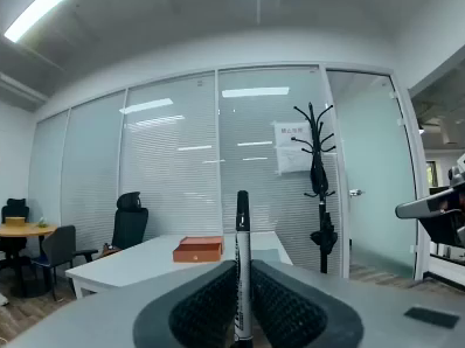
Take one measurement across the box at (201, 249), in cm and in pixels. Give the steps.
Physical span ≈ 26.3 cm
Edges: (175, 249), (222, 249)
Span in pixels = 222 − 175 = 47 px
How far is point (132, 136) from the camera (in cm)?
170.2
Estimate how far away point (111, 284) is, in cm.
52.0
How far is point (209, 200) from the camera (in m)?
1.558
